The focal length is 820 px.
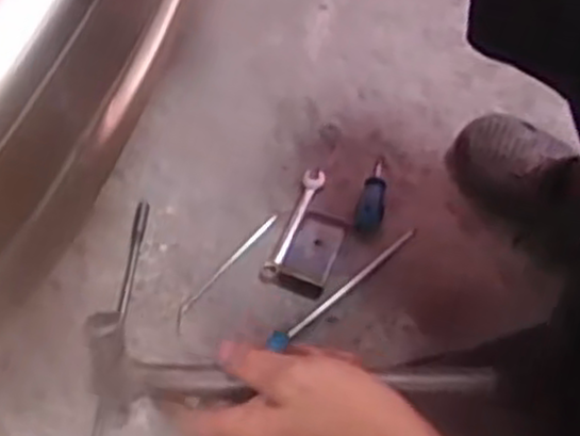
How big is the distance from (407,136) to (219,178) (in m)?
0.230

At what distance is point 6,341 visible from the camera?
0.897 m

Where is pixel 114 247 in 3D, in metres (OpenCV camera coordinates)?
(-0.199, 0.034, 0.908)

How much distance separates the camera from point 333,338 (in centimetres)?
85.7

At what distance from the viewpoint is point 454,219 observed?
91.9 cm

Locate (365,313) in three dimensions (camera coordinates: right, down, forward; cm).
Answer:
(7.7, 10.2, 86.6)

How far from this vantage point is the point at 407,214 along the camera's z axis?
0.919 m

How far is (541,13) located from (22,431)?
0.631 m

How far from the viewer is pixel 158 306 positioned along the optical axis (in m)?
0.866

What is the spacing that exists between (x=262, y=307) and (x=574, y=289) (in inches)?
12.67

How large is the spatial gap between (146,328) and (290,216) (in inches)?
8.12

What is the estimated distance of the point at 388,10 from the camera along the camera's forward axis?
1.054 m

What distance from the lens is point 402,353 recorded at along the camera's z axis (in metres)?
0.846

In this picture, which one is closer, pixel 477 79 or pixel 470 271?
pixel 470 271

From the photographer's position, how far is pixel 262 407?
0.468 m

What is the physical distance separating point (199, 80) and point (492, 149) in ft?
1.157

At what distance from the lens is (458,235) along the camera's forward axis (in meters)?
0.910

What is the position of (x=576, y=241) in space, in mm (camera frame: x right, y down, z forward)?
(236, 21, 709)

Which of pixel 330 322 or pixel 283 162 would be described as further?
pixel 283 162

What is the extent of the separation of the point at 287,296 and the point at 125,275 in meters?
0.179
